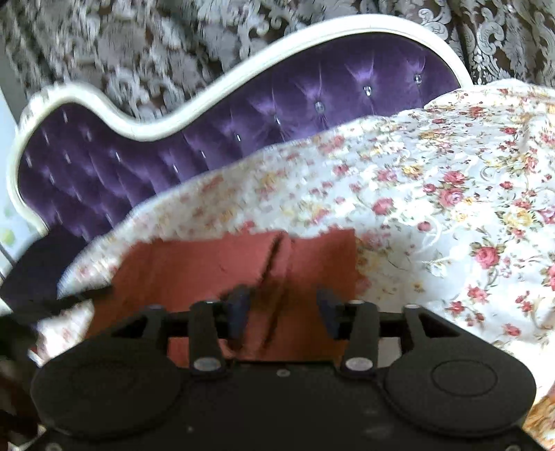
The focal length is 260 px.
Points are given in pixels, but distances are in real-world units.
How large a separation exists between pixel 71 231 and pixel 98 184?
0.610 ft

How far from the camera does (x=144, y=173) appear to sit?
0.61 metres

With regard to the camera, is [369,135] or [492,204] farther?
[369,135]

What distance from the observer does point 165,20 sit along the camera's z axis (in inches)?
15.55

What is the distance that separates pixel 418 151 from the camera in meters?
0.29

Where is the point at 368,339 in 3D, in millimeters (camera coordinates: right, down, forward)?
(24, 32, 67)

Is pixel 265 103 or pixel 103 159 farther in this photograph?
pixel 103 159

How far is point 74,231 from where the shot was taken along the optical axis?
612mm

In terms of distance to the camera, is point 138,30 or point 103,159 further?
point 103,159

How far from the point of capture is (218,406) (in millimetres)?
42

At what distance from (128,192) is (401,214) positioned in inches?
27.34

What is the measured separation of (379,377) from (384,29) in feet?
1.72

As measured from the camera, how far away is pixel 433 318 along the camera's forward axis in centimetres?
7.4

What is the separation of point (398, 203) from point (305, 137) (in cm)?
29.0

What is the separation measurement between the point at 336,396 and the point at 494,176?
0.27 m

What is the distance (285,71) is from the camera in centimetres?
42.3

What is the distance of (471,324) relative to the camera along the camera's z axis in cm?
12.6

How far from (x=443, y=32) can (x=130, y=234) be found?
2.708 ft

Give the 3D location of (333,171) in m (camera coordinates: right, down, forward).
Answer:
(0.065, -0.077, 0.341)

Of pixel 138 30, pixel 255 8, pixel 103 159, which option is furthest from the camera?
pixel 103 159

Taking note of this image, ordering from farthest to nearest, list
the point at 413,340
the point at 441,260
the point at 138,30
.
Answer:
the point at 138,30 → the point at 441,260 → the point at 413,340

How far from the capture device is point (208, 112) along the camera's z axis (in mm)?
509

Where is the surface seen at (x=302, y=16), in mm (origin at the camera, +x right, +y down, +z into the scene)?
(36, -451, 412)
